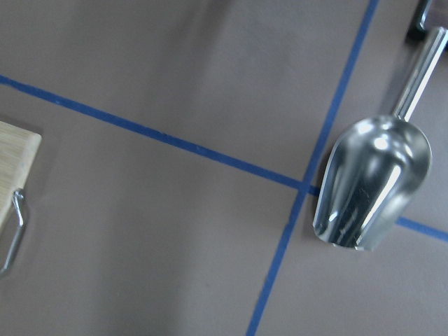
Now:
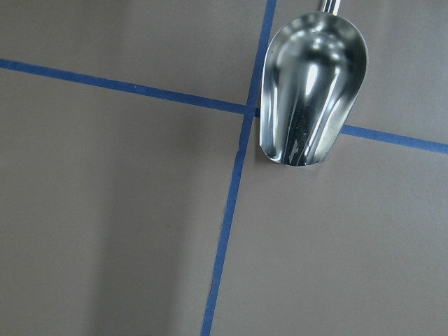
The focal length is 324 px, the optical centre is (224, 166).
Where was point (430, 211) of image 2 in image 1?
out of view
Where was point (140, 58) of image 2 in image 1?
[207, 121]
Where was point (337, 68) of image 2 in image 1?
[400, 166]
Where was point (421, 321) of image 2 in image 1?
out of view
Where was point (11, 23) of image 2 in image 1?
[85, 66]
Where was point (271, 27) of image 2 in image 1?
[337, 112]
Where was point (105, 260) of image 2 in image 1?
[144, 310]
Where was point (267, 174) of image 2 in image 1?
[312, 250]
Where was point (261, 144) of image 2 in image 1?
[312, 223]
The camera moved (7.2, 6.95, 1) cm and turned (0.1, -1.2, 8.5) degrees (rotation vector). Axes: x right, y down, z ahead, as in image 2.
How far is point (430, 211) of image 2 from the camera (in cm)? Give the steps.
Same point in image 1: out of view, so can't triangulate
Depth by eye ~ 34.7 cm
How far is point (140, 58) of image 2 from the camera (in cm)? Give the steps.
Same point in image 1: (207, 121)
Lens distortion: small
With the camera's turn undone = (207, 121) rotated by (-0.1, 1.2, -8.5) degrees = (207, 124)
Parallax in x = 207 - 140 = 67 px
Pixels from centre = 207 - 224 = -17 px
Depth = (focal length * move right - pixels from centre * move ahead) / parallax = (324 * 7.2 - (-17) * 1) / 67 = (2332.8 - (-17)) / 67 = 2349.8 / 67 = 35.1 cm
